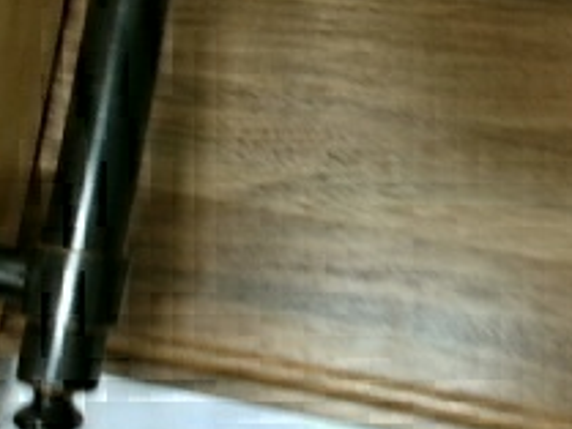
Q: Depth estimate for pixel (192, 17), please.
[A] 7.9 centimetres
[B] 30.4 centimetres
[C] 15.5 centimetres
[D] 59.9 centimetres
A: [B]
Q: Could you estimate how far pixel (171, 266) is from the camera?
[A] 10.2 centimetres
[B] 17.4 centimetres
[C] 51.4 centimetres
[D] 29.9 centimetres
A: [D]
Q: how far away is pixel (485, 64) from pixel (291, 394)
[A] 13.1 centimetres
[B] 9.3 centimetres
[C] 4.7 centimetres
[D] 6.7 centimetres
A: [A]
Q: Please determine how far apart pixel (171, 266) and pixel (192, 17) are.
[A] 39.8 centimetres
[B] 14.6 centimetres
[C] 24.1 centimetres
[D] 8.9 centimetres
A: [D]
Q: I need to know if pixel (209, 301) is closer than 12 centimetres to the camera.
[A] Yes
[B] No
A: [B]
